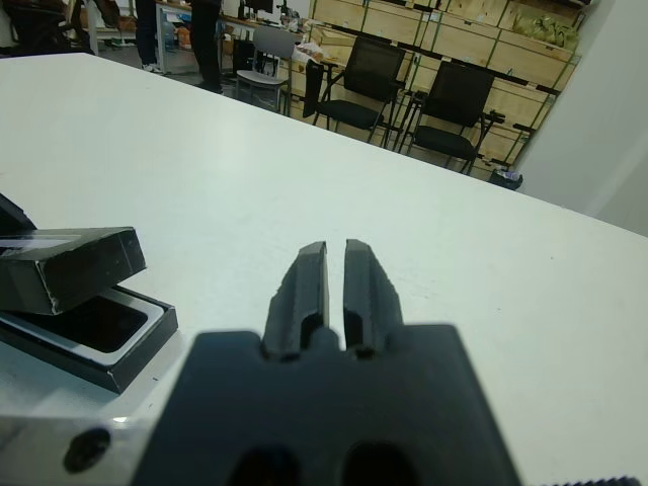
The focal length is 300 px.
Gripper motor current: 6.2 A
Prompt: At what distance from the camera does the surface at <608, 42> appear? Don't use digits.
Response: one hundred seventy-seven centimetres

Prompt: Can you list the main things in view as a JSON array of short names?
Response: ["white table", "gripper", "small black box", "black chairs", "grey chair", "wooden crates", "people's legs", "white wall"]

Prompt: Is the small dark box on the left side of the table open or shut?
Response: It is partly open, with its top sitting askew over the base.

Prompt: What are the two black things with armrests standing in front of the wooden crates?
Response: They are two black office-style chairs.

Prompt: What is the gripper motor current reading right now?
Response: 6.2 A

Prompt: Determine the distance from the surface at <210, 278> to the surface at <131, 349>. Don't use digits.
Response: nine centimetres

